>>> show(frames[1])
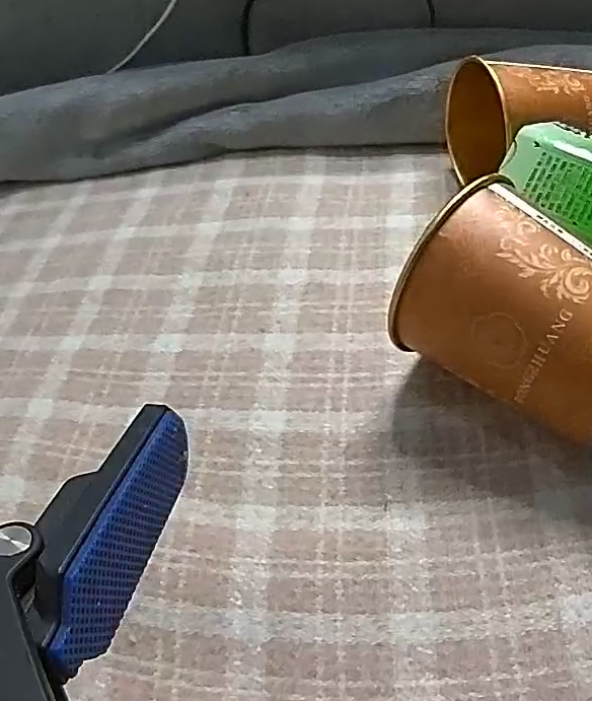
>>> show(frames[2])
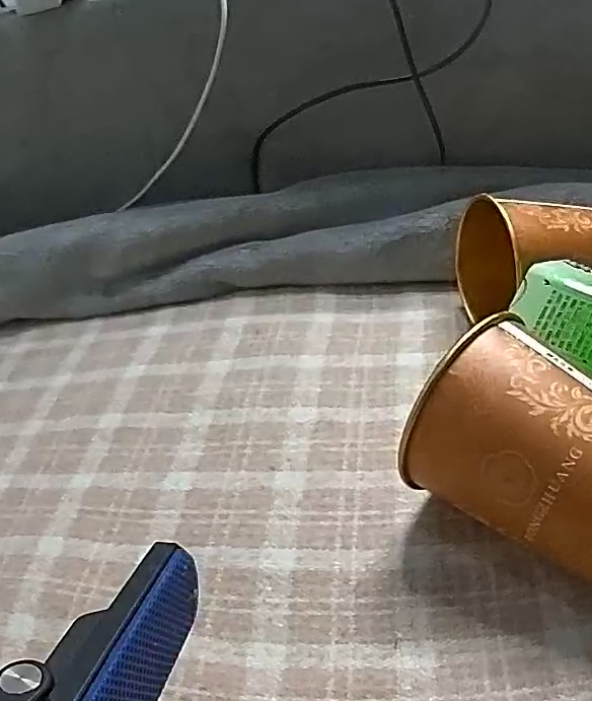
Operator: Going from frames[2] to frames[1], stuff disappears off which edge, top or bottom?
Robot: top
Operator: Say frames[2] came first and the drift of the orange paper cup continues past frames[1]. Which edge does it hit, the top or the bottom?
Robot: the top
